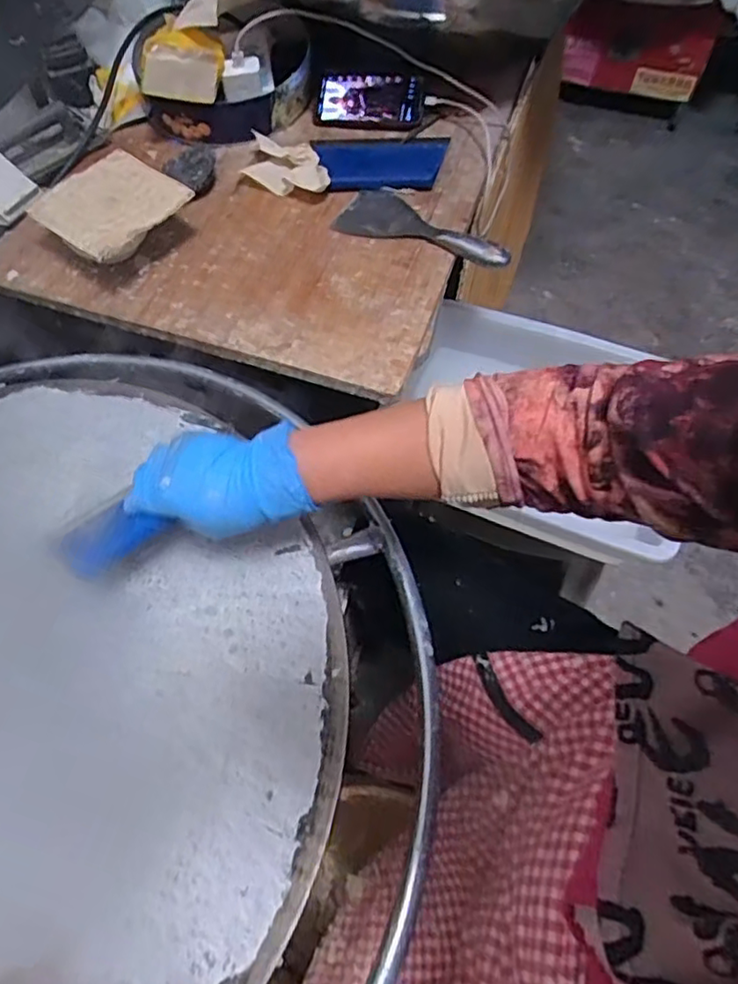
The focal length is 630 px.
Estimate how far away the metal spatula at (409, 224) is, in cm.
78.6
